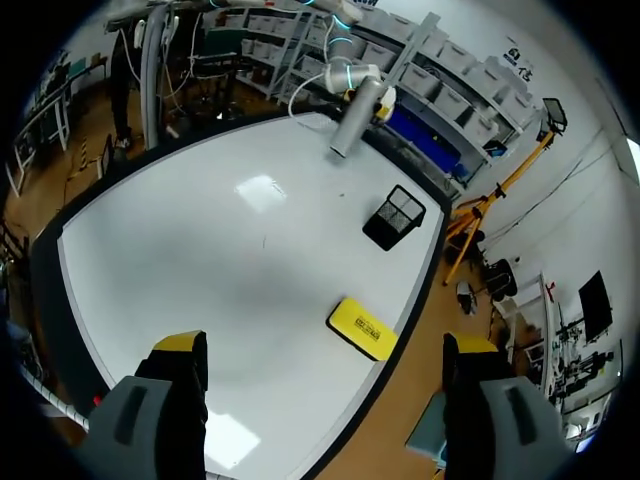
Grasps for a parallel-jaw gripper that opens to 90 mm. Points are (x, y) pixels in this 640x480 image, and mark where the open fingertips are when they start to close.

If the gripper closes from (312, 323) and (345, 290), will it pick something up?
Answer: No

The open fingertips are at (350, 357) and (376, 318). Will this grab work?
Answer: Yes

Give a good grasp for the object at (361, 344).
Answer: [[325, 339], [361, 303]]

